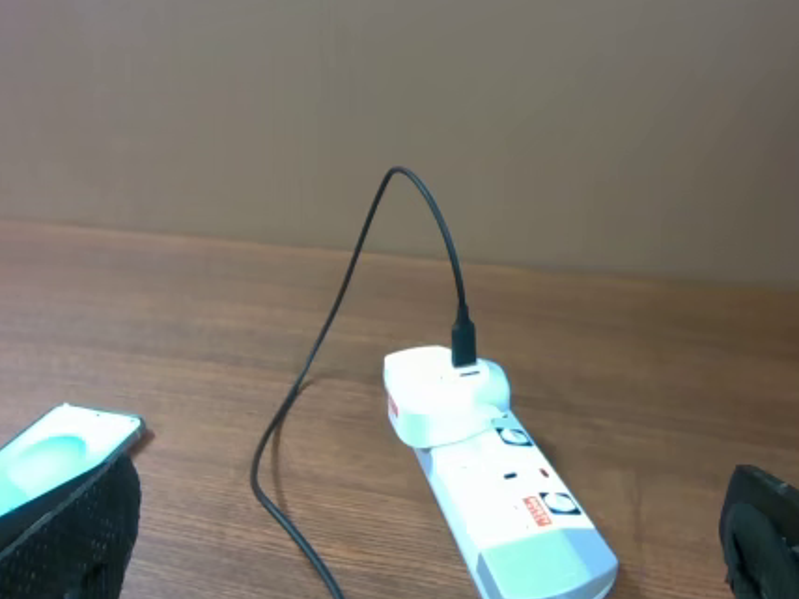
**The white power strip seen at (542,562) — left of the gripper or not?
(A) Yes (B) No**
B

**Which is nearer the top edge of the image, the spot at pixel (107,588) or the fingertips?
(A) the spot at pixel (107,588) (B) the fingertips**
B

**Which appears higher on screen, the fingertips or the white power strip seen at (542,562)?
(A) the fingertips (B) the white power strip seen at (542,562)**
A

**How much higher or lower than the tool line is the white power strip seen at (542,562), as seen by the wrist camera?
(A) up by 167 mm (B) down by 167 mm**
B

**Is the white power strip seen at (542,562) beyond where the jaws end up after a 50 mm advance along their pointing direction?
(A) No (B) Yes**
B

